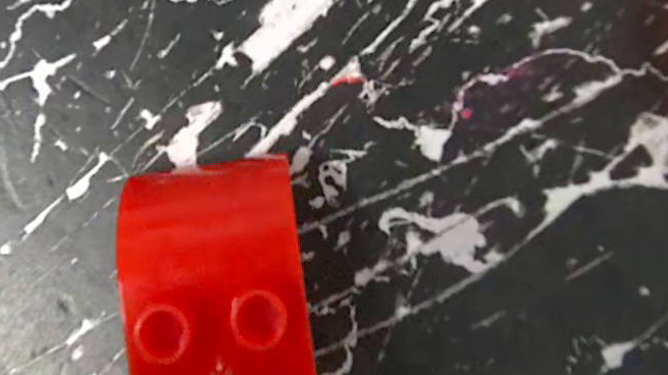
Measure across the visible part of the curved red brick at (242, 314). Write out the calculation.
Physical span ≈ 2.6 cm
Edges: (124, 329), (307, 306)
Span in the image = sqrt((307 - 124)^2 + (329 - 306)^2) = 184 px
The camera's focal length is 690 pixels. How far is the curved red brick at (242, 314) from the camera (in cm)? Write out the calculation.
Distance from the camera = focal length * physical span / span in the image = 690 * 2.6 / 184 = 9.8 cm
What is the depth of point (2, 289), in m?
0.138
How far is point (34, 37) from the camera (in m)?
0.139
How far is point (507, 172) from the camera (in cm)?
13.6
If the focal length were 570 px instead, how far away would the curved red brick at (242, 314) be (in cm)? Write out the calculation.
Distance from the camera = focal length * physical span / span in the image = 570 * 2.6 / 184 = 8.1 cm
